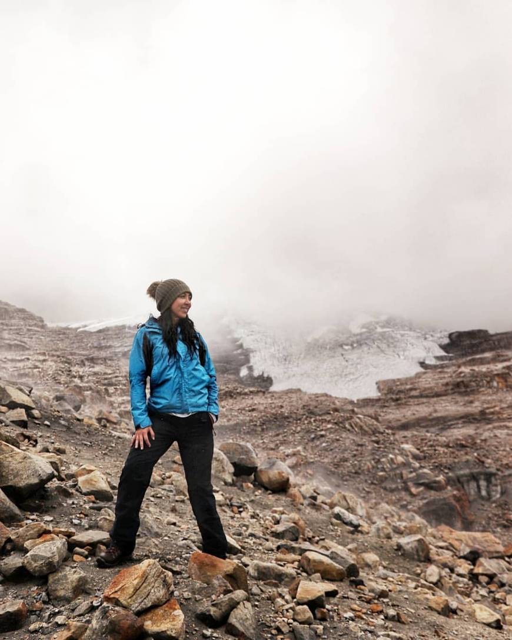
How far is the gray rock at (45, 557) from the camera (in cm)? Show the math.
Edges: (25, 568), (67, 543)
Real span ≈ 38.5 cm
Apparent span = √((67 - 25)² + (568 - 543)²) = 49 px
Focal length ≈ 430 px
Depth = focal length × real span / apparent span = 430 × 38.5 / 49 = 337.9 cm
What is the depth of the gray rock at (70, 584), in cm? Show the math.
Edges: (46, 584), (88, 584)
Real span ≈ 31.9 cm
Apparent span = 88 - 46 = 42 px
Depth = focal length × real span / apparent span = 430 × 31.9 / 42 = 326.6 cm
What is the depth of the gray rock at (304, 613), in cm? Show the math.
Edges: (292, 615), (313, 615)
Real span ≈ 18.3 cm
Apparent span = 313 - 292 = 21 px
Depth = focal length × real span / apparent span = 430 × 18.3 / 21 = 374.7 cm
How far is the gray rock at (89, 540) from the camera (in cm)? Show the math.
Edges: (68, 540), (109, 538)
Real span ≈ 37.6 cm
Apparent span = √((109 - 68)² + (540 - 538)²) = 41 px
Depth = focal length × real span / apparent span = 430 × 37.6 / 41 = 394.3 cm
